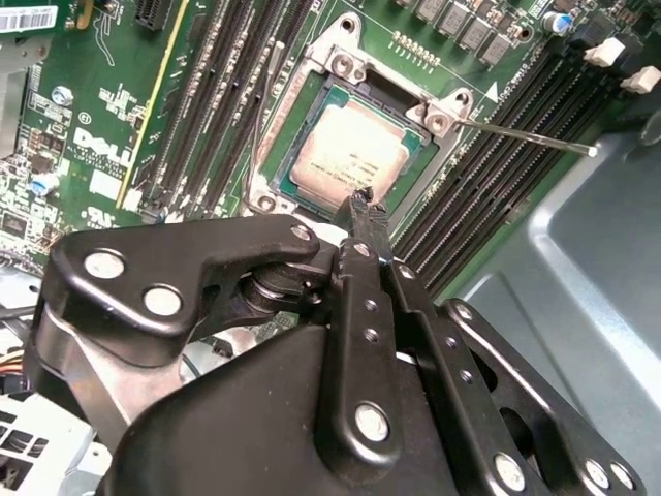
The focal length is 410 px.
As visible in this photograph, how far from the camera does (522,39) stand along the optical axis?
16.0cm

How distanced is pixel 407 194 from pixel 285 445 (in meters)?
0.15

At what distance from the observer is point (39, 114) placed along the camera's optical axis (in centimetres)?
17.7

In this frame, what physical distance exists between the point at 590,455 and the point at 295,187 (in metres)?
0.14

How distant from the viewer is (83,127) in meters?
0.18

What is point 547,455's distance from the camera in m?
0.09

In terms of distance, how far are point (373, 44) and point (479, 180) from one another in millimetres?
75

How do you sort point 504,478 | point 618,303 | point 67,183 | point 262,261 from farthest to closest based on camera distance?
1. point 67,183
2. point 618,303
3. point 262,261
4. point 504,478

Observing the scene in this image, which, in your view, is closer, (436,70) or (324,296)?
(324,296)

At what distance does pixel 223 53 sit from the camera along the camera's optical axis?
0.528 feet

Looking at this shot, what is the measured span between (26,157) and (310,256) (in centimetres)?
16.2

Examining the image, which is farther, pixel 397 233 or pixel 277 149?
pixel 397 233

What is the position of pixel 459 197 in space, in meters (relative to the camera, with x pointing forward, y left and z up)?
(0.194, -0.062, 0.023)

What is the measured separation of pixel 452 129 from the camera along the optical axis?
0.581 feet

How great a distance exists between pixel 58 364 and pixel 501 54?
0.562ft

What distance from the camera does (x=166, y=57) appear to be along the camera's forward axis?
5.30 inches

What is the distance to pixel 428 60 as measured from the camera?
0.539 feet

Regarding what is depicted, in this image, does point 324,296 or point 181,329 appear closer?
point 181,329

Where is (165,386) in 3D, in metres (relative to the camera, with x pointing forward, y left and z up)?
(0.067, 0.027, -0.023)

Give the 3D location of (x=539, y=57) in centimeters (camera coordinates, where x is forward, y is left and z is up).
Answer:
(16.3, -8.5, 7.6)

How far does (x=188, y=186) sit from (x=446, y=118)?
0.12 meters

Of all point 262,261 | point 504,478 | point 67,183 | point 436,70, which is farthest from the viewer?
point 67,183

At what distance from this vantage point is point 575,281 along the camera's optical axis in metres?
0.16
